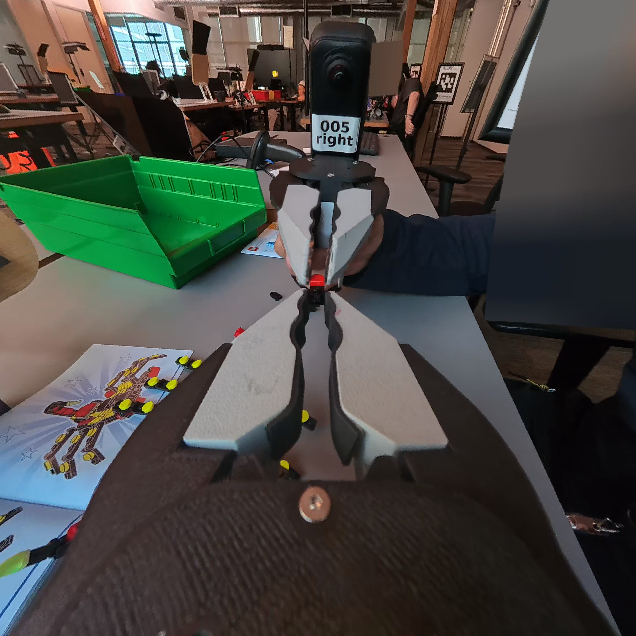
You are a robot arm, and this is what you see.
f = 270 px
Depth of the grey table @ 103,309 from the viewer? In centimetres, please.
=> 30.9
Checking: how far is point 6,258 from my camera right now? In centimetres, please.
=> 24.4
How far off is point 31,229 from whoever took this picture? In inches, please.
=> 15.2
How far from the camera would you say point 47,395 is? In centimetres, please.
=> 21.7
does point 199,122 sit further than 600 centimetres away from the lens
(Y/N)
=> N
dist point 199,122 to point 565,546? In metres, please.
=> 3.941
